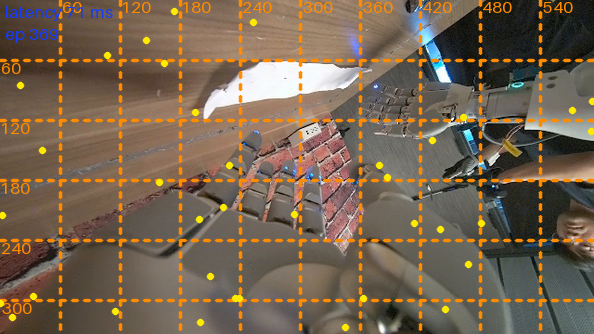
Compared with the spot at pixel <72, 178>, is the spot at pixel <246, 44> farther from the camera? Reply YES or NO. NO
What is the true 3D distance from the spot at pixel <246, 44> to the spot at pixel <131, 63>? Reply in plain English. Close to 8.4 centimeters.
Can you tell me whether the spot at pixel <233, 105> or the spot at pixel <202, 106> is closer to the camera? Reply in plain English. That's the spot at pixel <202, 106>.
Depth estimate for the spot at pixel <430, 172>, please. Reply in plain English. Somewhere near 184.7 centimeters.
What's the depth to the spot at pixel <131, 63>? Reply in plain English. About 13.1 centimeters from the camera.
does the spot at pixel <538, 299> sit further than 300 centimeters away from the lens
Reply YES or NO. NO
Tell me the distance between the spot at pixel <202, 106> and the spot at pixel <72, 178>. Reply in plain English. About 15.3 centimeters, straight-line.
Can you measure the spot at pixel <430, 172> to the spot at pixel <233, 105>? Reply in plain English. roughly 201.6 centimeters
